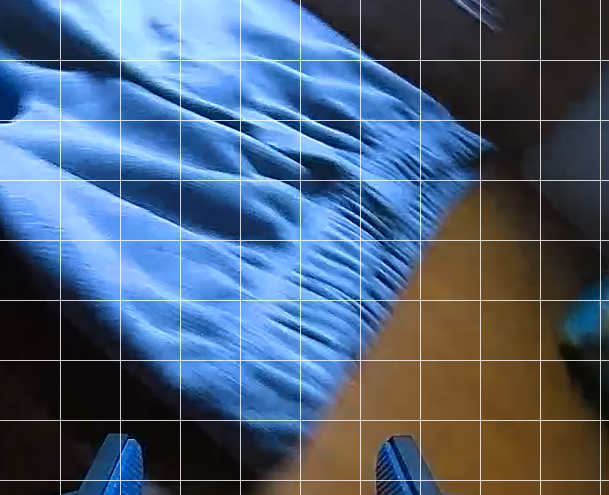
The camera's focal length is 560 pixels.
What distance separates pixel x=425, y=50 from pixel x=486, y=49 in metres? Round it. 0.05
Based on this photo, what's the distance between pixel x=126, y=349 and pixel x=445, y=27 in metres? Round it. 0.42
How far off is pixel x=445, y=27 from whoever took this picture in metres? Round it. 0.45
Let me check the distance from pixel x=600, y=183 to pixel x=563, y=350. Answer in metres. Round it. 0.21
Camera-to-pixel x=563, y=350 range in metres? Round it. 0.33
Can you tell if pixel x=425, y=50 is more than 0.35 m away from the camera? yes
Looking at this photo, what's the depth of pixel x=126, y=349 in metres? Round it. 0.14
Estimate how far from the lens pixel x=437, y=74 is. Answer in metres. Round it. 0.47
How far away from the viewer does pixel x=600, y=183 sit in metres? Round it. 0.45
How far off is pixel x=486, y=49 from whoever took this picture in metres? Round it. 0.45
